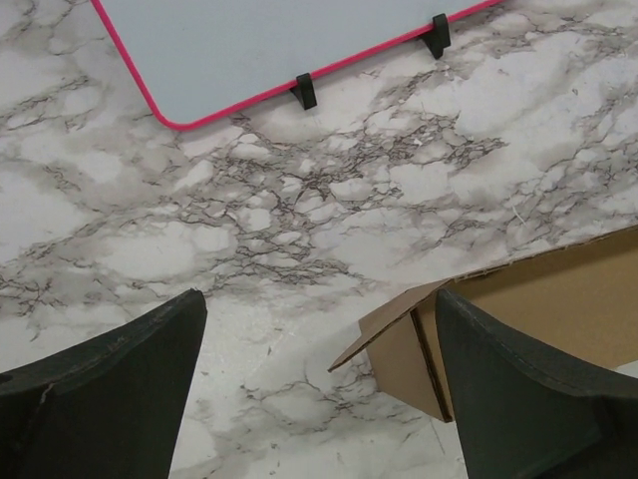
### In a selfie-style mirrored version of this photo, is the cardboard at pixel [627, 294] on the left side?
yes

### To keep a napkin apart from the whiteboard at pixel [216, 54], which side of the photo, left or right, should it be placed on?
right

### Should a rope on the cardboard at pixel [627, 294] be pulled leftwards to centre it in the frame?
yes

